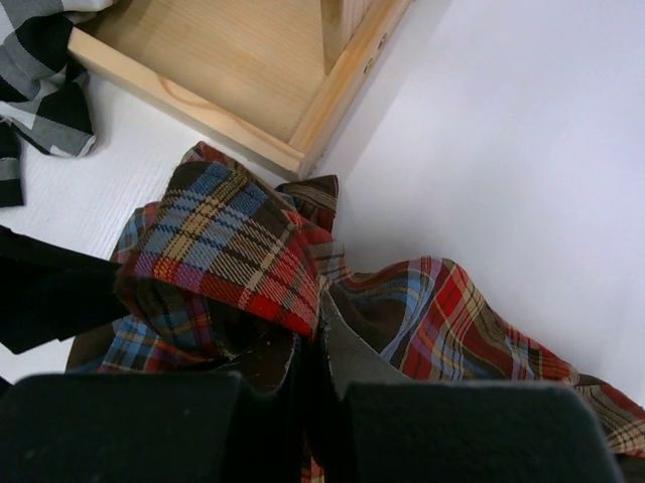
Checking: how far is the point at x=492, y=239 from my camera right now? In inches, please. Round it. That's 13 in.
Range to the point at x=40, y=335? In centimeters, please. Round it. Approximately 17 cm.
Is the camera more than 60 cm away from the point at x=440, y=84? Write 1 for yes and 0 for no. 0
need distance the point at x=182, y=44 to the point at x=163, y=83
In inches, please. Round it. Straight line: 3 in.
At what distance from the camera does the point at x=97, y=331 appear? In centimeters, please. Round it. It's about 28 cm away.
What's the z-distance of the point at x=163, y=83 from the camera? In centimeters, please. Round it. Roughly 29 cm from the viewpoint.
